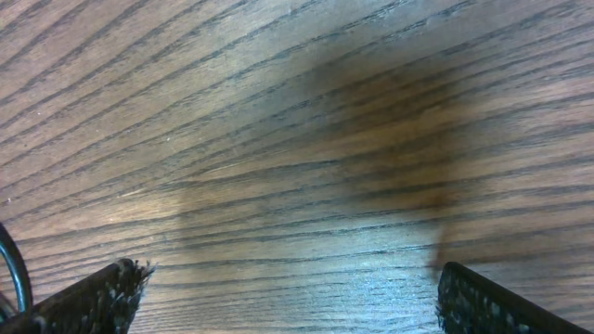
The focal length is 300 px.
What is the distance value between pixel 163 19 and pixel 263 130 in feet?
0.157

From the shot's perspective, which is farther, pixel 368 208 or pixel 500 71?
pixel 368 208

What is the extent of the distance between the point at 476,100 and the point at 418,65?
0.019 m

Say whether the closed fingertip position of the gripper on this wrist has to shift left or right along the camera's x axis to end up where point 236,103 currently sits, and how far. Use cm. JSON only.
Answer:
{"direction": "left", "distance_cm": 1.9}

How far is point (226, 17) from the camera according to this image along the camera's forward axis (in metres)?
0.092

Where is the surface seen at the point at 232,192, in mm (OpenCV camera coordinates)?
(-23, 10, 111)

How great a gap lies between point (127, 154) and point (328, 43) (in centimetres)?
8.5

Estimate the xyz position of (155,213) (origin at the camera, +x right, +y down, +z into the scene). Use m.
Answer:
(-0.056, 0.020, 0.122)

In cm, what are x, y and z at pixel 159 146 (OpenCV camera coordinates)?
(-5.0, -0.7, 11.2)

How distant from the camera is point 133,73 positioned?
0.105m

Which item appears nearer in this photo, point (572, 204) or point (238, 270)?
point (572, 204)

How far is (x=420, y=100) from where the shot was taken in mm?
88

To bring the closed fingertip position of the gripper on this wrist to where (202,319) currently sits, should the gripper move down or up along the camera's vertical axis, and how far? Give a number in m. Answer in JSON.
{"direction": "down", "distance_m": 0.035}

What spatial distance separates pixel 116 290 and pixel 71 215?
0.074 meters

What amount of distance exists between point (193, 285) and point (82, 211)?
0.058 m

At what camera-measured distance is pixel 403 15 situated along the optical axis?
82 millimetres

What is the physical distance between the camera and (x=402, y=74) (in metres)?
0.087

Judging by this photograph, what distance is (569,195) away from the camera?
87 millimetres

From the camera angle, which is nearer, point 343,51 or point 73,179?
point 343,51

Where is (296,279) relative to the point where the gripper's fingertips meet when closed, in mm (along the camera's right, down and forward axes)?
(1, 10, 22)

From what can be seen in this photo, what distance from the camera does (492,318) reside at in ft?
0.237

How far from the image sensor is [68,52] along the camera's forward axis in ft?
0.354

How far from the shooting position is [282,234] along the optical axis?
0.366ft

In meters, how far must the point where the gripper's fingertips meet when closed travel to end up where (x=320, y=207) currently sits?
0.024

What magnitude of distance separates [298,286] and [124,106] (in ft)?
0.309
